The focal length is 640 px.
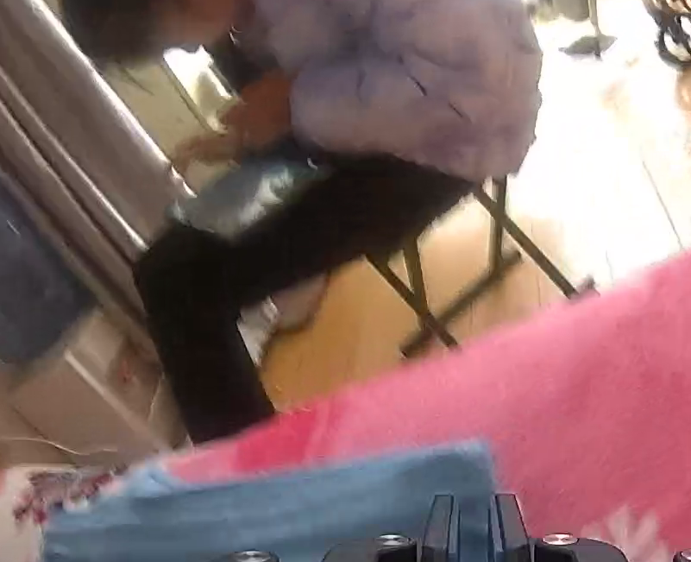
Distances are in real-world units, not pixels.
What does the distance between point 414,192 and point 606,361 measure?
0.572m

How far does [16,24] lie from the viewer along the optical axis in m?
1.053

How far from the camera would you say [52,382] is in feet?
3.796

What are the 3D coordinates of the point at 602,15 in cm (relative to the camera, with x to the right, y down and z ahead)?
(70.5, -79.3, 164.0)

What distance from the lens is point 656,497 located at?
0.156 m

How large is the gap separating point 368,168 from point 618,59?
1272 millimetres

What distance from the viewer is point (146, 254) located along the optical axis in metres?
0.831

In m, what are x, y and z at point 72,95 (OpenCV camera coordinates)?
(-0.544, -0.367, 1.138)

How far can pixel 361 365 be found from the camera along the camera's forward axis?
1.193 m

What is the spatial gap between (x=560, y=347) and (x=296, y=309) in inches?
49.38

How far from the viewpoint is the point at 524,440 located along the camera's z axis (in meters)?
0.200

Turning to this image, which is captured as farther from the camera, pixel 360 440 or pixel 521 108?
pixel 521 108

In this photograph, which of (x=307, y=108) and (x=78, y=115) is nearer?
(x=307, y=108)

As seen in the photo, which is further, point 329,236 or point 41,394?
point 41,394

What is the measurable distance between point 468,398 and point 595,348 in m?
0.050

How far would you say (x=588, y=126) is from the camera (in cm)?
148.6

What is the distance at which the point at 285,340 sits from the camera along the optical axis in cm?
144.4

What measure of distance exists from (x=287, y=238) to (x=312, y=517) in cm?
56.6

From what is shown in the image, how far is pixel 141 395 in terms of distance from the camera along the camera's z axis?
1.257m

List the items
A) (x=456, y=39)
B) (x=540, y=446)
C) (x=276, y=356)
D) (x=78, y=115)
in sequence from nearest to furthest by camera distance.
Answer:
(x=540, y=446), (x=456, y=39), (x=78, y=115), (x=276, y=356)

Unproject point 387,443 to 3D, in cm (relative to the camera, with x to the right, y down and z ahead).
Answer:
(1.5, 5.8, 22.5)

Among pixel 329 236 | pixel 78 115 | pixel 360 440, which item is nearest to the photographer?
pixel 360 440

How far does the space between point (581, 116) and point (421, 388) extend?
1502mm
